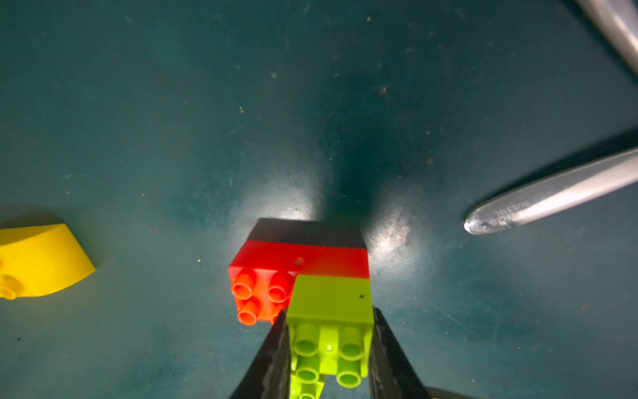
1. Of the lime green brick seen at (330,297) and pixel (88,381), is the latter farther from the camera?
yes
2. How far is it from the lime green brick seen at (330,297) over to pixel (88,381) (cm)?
Around 25.7 cm, point to point.
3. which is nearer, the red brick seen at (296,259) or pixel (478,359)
The red brick seen at (296,259) is closest.
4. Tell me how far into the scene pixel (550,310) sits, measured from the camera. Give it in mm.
113 mm or so.
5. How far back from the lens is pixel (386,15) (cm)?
Depth: 7.3 cm.
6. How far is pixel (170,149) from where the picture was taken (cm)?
Approximately 9.9 cm.
